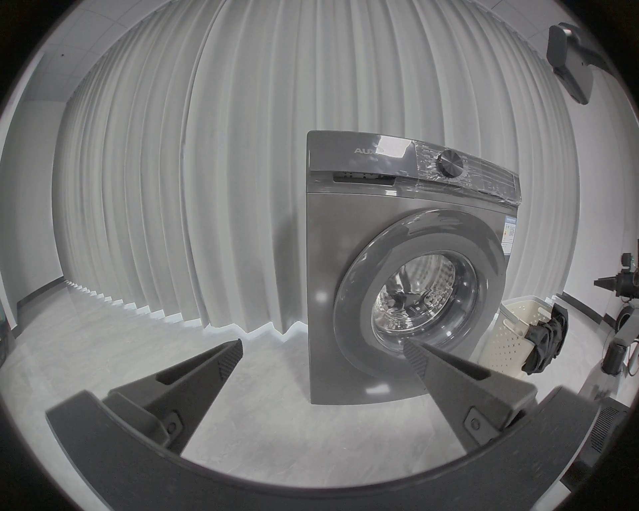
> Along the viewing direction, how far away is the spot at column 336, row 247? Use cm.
34.8
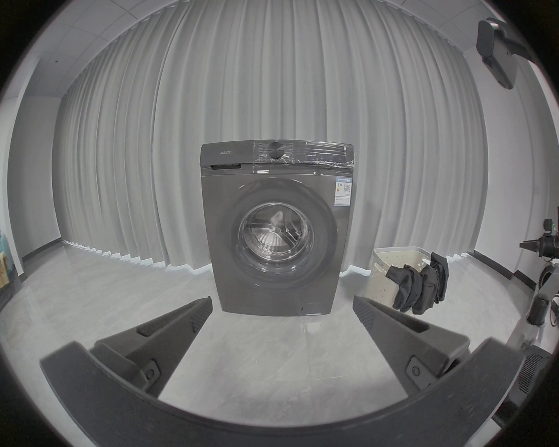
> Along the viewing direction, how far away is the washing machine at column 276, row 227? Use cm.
66.0
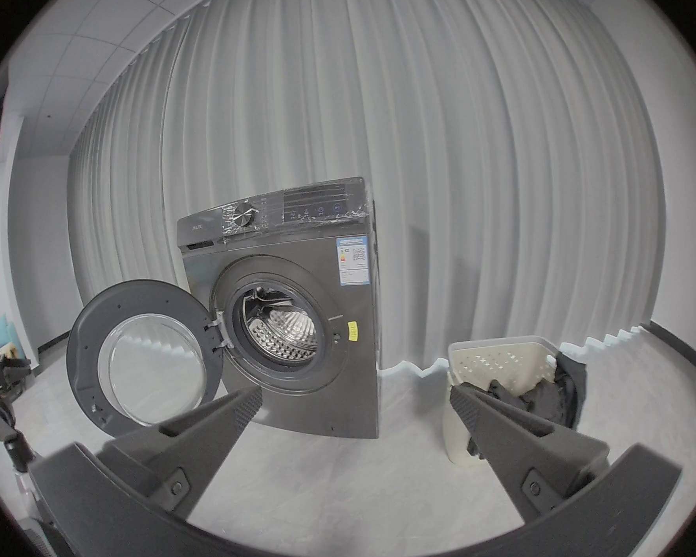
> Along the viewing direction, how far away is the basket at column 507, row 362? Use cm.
57.9
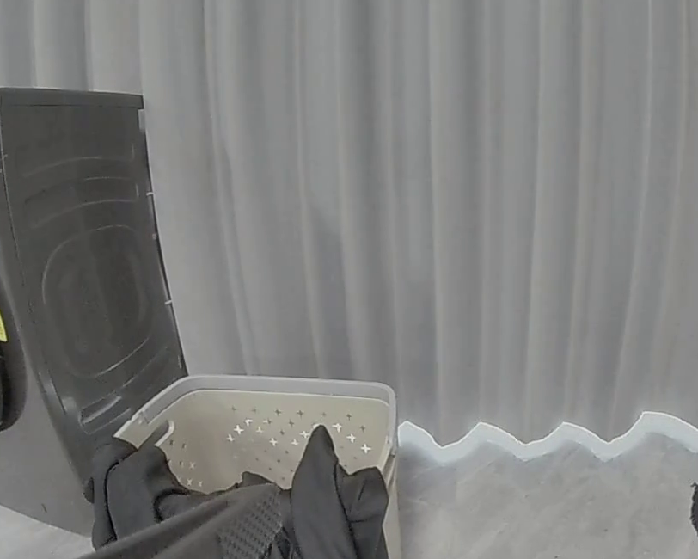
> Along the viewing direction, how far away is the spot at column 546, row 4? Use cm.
66.3
